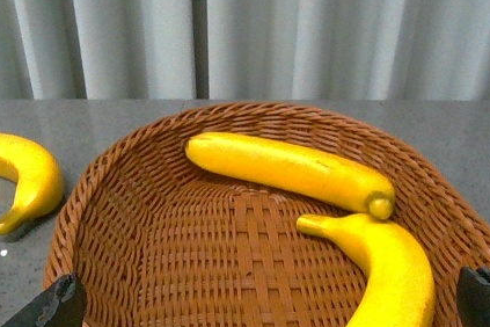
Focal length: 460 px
- How far sideways must you move the gripper to be aligned with the brown wicker basket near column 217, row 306?
- Left: 10mm
- How far is the brown wicker basket from the tool's pointing line, up or down, in the wrist camera image?
[A] down: 150mm [B] up: 150mm
- A
